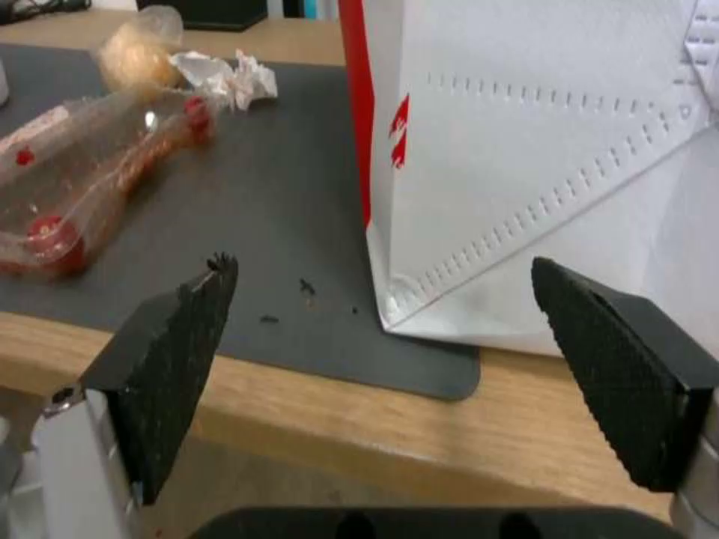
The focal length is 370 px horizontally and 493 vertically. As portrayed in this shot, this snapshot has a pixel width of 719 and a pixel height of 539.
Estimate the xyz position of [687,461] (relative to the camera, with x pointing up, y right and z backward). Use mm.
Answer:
(-29, 67, -73)

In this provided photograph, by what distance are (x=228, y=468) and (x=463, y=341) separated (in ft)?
3.41

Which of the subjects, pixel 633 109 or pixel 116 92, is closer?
pixel 633 109

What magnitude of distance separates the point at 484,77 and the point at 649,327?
0.08 m

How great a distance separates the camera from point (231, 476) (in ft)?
3.37

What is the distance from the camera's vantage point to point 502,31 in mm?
124

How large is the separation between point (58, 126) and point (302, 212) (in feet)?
0.79

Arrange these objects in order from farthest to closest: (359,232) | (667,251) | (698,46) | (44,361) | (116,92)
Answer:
1. (116,92)
2. (359,232)
3. (44,361)
4. (667,251)
5. (698,46)

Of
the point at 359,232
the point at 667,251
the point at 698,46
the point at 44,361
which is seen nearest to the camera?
the point at 698,46

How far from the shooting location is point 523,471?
0.490ft

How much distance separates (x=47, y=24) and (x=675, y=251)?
0.93m

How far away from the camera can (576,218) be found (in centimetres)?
13.9

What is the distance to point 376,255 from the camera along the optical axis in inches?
7.62

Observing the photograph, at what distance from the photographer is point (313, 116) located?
1.217ft

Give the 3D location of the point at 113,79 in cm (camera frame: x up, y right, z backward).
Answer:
(15.2, -25.8, -38.2)

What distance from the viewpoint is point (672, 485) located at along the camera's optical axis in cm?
7.5

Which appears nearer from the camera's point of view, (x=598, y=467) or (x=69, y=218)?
(x=598, y=467)

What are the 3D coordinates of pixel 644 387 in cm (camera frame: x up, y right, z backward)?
(-1.9, 6.2, -7.8)

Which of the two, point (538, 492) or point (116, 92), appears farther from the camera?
point (116, 92)

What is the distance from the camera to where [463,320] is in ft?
0.57

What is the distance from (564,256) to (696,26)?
6.6 centimetres

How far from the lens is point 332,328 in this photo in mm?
194

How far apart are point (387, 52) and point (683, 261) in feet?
0.42
